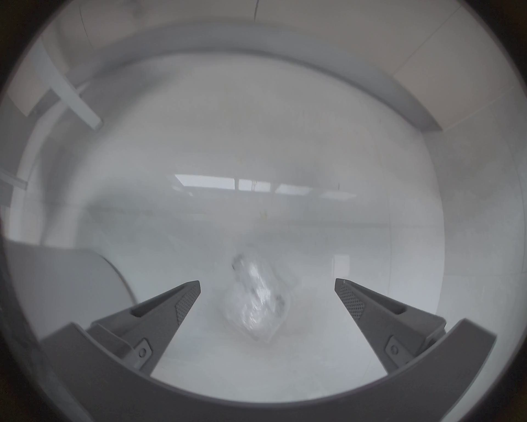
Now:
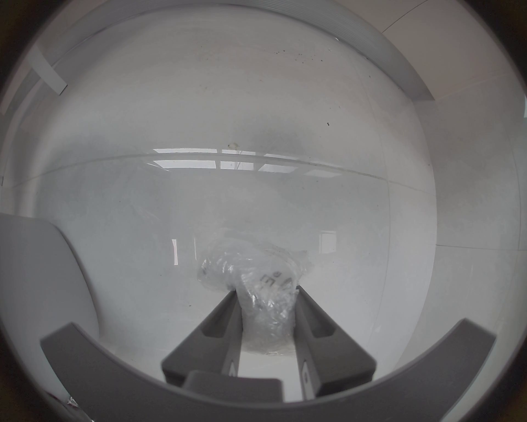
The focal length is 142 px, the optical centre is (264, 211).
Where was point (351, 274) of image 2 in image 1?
hidden
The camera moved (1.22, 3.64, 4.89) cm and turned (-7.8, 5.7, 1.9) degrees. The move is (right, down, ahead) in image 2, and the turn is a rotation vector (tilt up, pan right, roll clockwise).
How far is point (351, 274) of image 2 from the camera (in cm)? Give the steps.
Same point in image 1: hidden, so can't triangulate
Depth by eye ≈ 16.9 cm
